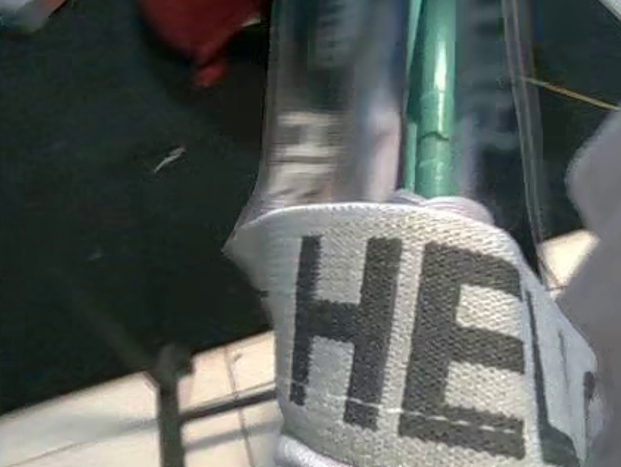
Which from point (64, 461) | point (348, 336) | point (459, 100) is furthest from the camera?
point (64, 461)

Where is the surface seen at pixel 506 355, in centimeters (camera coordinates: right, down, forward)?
(2.2, 1.4, 6.6)

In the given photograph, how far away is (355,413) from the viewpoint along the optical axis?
6.6cm

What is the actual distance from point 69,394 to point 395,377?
99.2 cm

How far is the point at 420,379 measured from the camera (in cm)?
6.5

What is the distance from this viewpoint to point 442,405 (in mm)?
63

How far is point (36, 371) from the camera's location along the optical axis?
977 mm

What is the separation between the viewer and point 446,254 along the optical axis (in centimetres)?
6.7

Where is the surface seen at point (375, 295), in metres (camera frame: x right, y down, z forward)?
(0.008, 0.007, 0.068)

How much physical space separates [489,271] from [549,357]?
1.4cm

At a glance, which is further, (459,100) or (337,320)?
(459,100)

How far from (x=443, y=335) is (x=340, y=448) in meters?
0.017

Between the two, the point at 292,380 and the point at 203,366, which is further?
the point at 203,366

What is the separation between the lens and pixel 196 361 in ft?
3.116

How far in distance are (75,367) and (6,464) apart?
0.163 metres

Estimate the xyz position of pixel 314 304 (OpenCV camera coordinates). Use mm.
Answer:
(1, 9, 73)

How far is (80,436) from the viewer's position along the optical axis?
2.986ft

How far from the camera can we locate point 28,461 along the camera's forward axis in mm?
896

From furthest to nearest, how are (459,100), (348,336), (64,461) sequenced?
(64,461)
(459,100)
(348,336)

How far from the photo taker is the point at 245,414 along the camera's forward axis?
2.907ft
